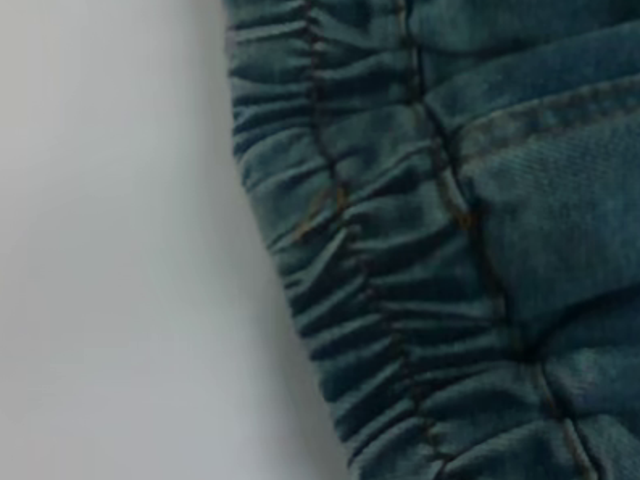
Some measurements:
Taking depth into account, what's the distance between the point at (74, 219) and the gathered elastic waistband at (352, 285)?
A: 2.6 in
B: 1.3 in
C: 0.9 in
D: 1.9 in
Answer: A
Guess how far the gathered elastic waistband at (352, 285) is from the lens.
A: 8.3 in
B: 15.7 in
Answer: A
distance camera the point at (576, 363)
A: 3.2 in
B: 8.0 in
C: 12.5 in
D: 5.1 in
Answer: B
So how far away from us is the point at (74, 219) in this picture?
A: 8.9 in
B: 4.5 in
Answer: A
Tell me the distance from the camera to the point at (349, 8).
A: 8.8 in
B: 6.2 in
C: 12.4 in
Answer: A
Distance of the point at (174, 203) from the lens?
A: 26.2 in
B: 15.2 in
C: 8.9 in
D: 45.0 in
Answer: C
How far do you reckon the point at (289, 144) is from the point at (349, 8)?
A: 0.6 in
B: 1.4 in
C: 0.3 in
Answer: B
